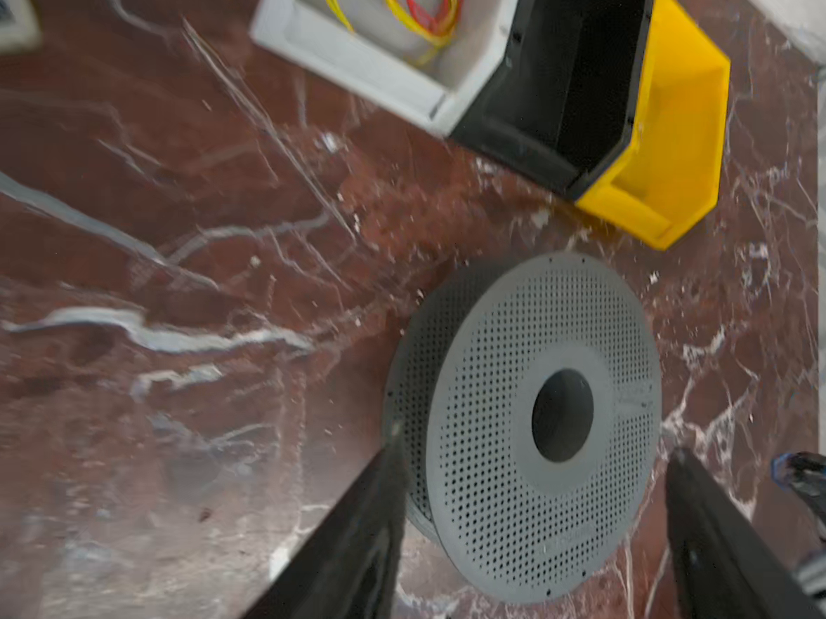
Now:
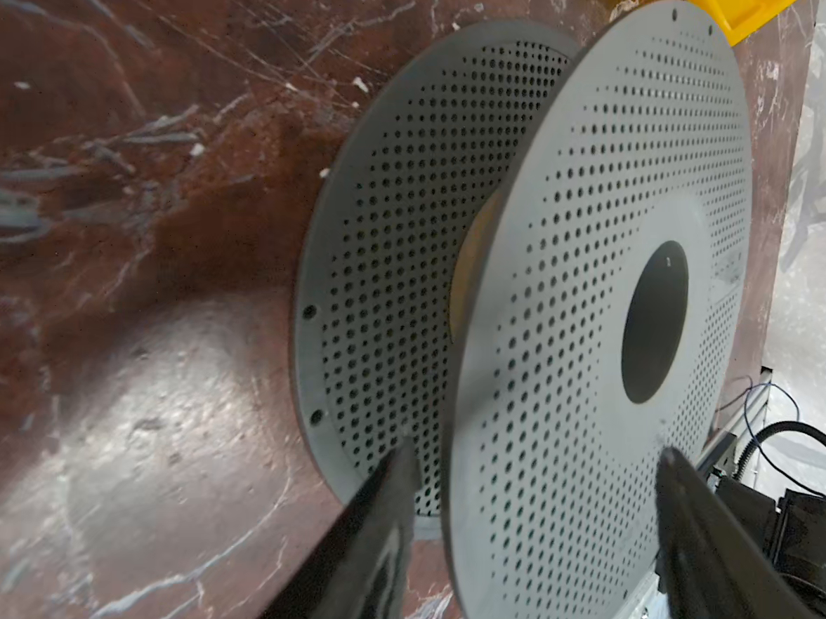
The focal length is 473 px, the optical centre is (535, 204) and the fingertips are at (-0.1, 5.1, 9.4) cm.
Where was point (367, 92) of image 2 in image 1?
[422, 297]
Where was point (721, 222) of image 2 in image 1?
[618, 360]
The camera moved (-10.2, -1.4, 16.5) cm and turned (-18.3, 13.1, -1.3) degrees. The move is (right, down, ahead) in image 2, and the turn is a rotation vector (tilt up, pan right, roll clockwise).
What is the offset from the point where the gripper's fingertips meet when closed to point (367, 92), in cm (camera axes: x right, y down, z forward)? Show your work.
Same point in image 1: (422, 297)
Lens distortion: small
Without the rotation = (422, 297) rotated by (18.3, -13.1, 1.3) degrees = (299, 141)
Shift in x = 299 - 367 = -68 px
Pixels from centre = 299 - 535 = -236 px
Depth = (focal length * move right - pixels from centre * move ahead) / shift = (473 * (-10.2) - (-236) * 16.5) / (-68) = (-4824.6 - (-3894)) / (-68) = -930.6 / (-68) = 13.7 cm
Right of the camera ~ -4.9 cm
Down from the camera ~ -3.0 cm
Offset = (right, down, depth) - fingertips = (-4.9, -3.0, 13.7) - (-0.1, 5.1, 9.4) = (-4.8, -8.1, 4.3) cm
Between the fingers? no
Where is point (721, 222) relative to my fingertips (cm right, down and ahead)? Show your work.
Same point in image 1: (618, 360)
Lens distortion: small
Without the rotation = (618, 360) rotated by (18.3, -13.1, 1.3) degrees = (505, 203)
Shift in x = 505 - 721 = -216 px
Pixels from centre = 505 - 535 = -30 px
Depth = (focal length * move right - pixels from centre * move ahead) / shift = (473 * (-10.2) - (-30) * 16.5) / (-216) = (-4824.6 - (-495)) / (-216) = -4329.6 / (-216) = 20.0 cm
Right of the camera = (x - centre x) * depth / focal length = (721 - 535) * 20.0 / 473 = 7.9 cm
Down from the camera = (y - centre y) * depth / focal length = (222 - 204) * 20.0 / 473 = 0.8 cm
Offset = (right, down, depth) - fingertips = (7.9, 0.8, 20.0) - (-0.1, 5.1, 9.4) = (8.0, -4.3, 10.6) cm
Between the fingers? no
